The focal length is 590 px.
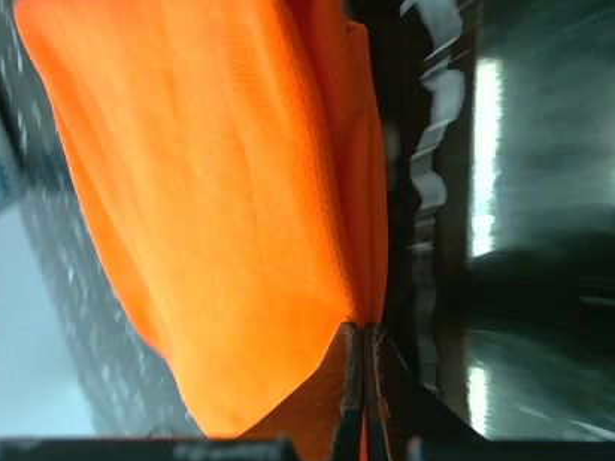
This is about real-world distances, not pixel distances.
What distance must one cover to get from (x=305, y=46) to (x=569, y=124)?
57mm

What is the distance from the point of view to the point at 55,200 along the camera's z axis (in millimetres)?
556

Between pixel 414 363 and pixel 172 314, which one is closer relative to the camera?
pixel 414 363

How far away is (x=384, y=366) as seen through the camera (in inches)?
4.27

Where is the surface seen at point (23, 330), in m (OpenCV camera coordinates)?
(-0.423, 0.151, 0.912)

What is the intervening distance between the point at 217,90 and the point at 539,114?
0.080 meters

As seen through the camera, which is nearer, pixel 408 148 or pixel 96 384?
pixel 408 148

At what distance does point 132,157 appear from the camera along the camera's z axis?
209mm

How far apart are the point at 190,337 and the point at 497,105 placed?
0.158 metres

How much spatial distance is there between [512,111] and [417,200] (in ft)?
0.121

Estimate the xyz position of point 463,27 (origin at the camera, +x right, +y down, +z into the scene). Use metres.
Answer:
(0.030, -0.039, 0.112)

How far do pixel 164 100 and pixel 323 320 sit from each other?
0.080 m

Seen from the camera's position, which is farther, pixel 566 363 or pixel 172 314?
pixel 172 314

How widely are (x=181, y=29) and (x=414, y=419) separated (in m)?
0.114

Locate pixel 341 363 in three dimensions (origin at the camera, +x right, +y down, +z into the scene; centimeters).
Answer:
(0.7, 2.5, 11.1)

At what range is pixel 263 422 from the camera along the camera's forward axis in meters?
0.083

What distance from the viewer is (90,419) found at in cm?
102.8

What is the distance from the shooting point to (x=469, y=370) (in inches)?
5.65

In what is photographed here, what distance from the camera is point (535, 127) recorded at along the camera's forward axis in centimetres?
10.5

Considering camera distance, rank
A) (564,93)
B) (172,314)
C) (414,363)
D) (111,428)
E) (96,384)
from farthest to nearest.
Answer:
(111,428), (96,384), (172,314), (414,363), (564,93)

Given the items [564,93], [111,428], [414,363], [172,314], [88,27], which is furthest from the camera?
[111,428]

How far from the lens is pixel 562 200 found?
0.105 m

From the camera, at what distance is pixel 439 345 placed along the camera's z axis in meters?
0.150
